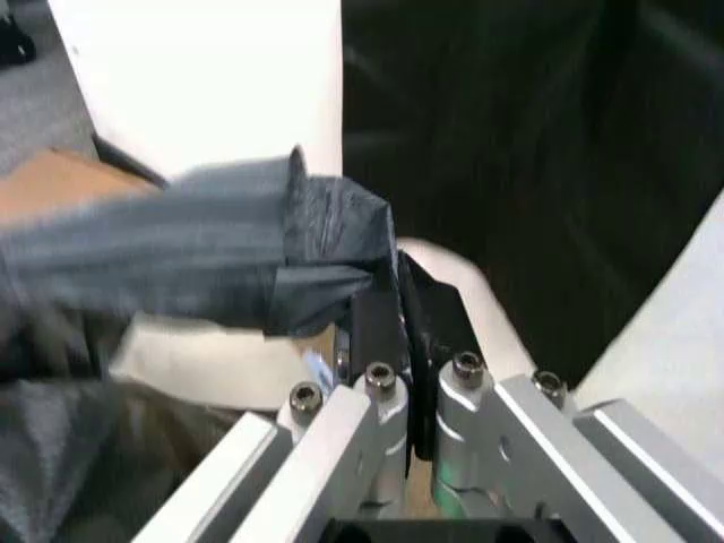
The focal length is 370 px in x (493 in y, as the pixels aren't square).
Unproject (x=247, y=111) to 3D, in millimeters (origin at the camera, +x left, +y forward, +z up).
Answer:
(153, 510, 169)

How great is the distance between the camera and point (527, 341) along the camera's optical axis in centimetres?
37.3

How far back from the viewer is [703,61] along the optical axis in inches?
7.88

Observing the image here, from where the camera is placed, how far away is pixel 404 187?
1.306 ft

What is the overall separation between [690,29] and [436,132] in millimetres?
191

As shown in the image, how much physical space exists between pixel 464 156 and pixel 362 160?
10.1cm

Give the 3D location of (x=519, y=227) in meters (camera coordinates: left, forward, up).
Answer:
(-0.156, 0.350, 0.032)

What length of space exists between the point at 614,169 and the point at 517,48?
0.101 meters

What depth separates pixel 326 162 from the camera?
47.8 cm

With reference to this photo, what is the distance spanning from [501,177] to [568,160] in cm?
6.6

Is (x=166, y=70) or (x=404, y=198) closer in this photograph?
(x=404, y=198)

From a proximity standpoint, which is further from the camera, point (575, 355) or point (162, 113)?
point (162, 113)

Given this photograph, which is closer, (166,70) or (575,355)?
(575,355)

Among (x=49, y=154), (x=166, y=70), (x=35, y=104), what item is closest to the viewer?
(x=166, y=70)

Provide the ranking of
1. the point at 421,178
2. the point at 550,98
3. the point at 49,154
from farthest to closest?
the point at 49,154 > the point at 421,178 > the point at 550,98

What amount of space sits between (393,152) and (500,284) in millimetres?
157

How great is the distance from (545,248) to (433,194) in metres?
0.122

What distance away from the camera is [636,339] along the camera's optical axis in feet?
1.232

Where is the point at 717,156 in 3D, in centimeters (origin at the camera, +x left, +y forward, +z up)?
(-20.2, 20.3, 4.9)

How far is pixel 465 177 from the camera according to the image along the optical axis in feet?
1.222

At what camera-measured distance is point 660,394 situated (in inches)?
15.38

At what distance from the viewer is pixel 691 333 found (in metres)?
0.342

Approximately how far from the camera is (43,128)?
33.28 inches
